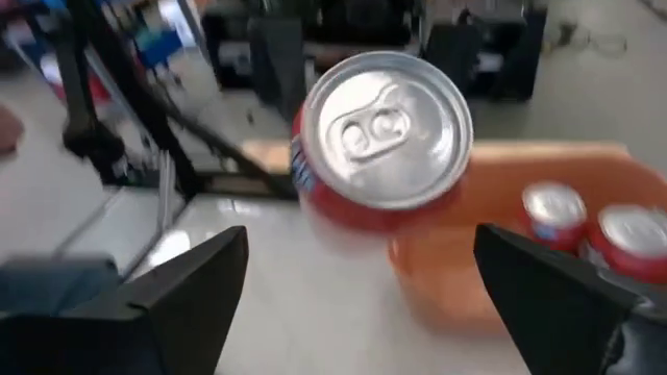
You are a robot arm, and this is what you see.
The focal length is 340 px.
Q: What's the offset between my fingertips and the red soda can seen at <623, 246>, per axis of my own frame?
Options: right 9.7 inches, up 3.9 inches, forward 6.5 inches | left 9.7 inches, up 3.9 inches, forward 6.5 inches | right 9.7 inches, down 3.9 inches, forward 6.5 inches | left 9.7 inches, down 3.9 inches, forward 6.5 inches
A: right 9.7 inches, down 3.9 inches, forward 6.5 inches
